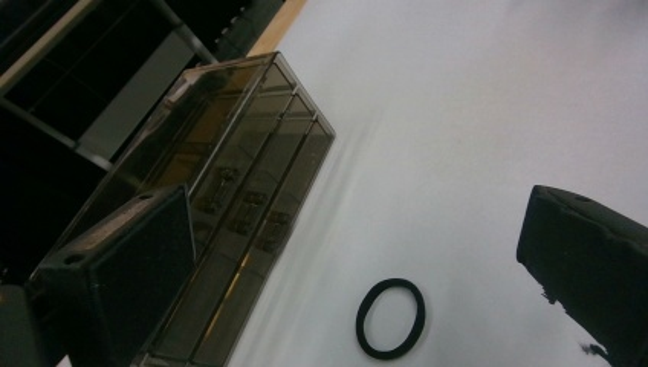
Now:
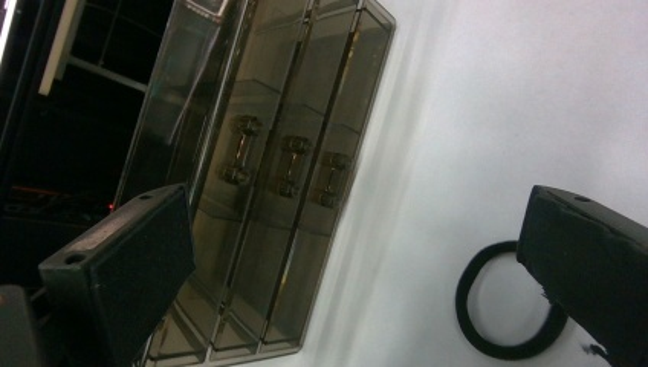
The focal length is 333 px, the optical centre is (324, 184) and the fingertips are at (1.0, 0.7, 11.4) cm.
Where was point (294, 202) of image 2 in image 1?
[245, 239]
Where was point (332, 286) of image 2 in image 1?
[258, 322]
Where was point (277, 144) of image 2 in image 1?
[241, 195]
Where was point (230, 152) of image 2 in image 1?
[208, 191]
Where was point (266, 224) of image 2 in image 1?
[220, 253]
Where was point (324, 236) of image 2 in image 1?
[260, 277]
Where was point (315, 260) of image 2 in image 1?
[248, 298]
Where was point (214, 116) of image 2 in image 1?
[207, 162]
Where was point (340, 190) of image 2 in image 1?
[279, 240]
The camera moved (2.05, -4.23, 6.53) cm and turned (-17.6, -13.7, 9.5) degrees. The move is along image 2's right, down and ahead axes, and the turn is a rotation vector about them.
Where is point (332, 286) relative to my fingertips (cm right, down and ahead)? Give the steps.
Same point in image 1: (258, 322)
Lens distortion: small
Without the rotation = (258, 322) rotated by (17.6, 13.7, -9.5) degrees = (354, 213)
Disparity in y = 213 - 286 = -73 px
Pixels from centre = 213 - 184 = 29 px
Depth = (focal length × move down - pixels from centre × move ahead) / disparity = (333 × (-4.23) - 29 × 6.53) / (-73) = (-1408.59 - 189.37) / (-73) = -1597.96 / (-73) = 21.9 cm
Right of the camera = (x - centre x) × depth / focal length = (332 - 324) × 21.9 / 333 = 0.5 cm
Down from the camera = (y - centre y) × depth / focal length = (286 - 184) × 21.9 / 333 = 6.7 cm
Offset = (right, down, depth) - fingertips = (0.5, 6.7, 21.9) - (1.0, 0.7, 11.4) = (-0.5, 6.0, 10.5) cm
If I closed now, would that point be between the fingertips? no
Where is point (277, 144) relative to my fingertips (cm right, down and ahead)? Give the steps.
Same point in image 1: (241, 195)
Lens distortion: small
Without the rotation = (241, 195) rotated by (17.6, 13.7, -9.5) degrees = (316, 99)
Disparity in y = 99 - 144 = -45 px
Pixels from centre = 99 - 184 = -85 px
Depth = (focal length × move down - pixels from centre × move ahead) / disparity = (333 × (-4.23) - (-85) × 6.53) / (-45) = (-1408.59 - (-555.05)) / (-45) = -853.54 / (-45) = 19.0 cm
Right of the camera = (x - centre x) × depth / focal length = (277 - 324) × 19.0 / 333 = -2.7 cm
Down from the camera = (y - centre y) × depth / focal length = (144 - 184) × 19.0 / 333 = -2.3 cm
Offset = (right, down, depth) - fingertips = (-2.7, -2.3, 19.0) - (1.0, 0.7, 11.4) = (-3.7, -3.0, 7.6) cm
If I closed now, would that point be between the fingertips? no
